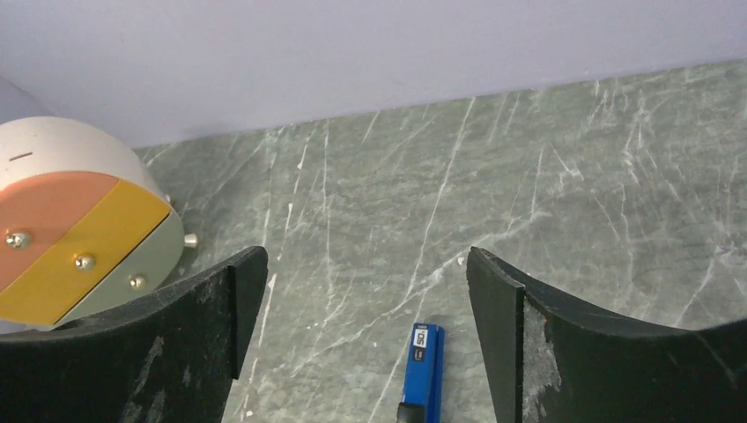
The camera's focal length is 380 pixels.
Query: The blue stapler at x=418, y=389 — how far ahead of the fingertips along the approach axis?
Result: About 2.3 centimeters
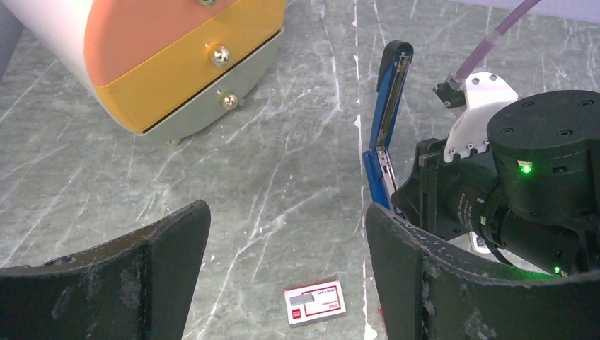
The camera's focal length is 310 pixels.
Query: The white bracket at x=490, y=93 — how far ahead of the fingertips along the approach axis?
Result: About 12.3 centimeters
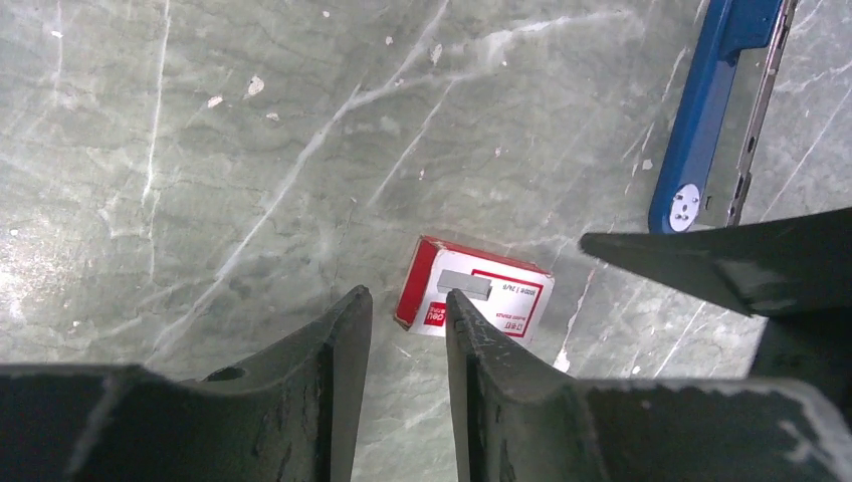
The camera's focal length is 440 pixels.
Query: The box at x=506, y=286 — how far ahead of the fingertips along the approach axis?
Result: About 2.7 centimeters
